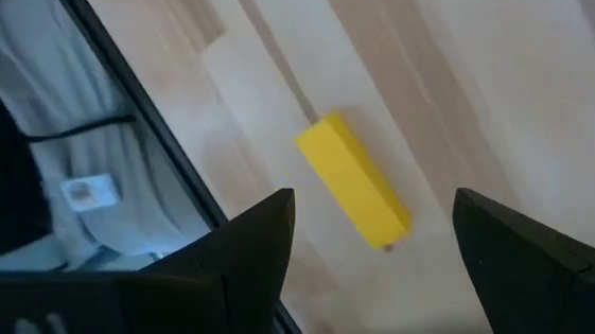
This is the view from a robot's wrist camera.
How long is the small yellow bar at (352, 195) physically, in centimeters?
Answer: Around 7.4 centimeters.
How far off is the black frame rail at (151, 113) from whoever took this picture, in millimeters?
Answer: Around 227 millimeters.
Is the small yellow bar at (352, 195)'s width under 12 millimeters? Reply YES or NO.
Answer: NO.
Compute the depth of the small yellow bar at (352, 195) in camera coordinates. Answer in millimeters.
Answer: Around 176 millimeters.
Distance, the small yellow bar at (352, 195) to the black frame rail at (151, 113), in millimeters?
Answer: Around 149 millimeters.
